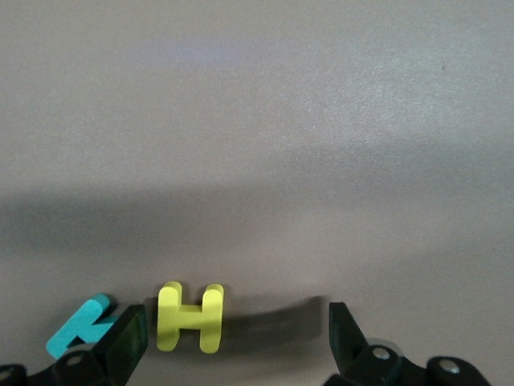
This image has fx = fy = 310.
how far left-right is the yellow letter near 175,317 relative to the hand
28 millimetres to the left
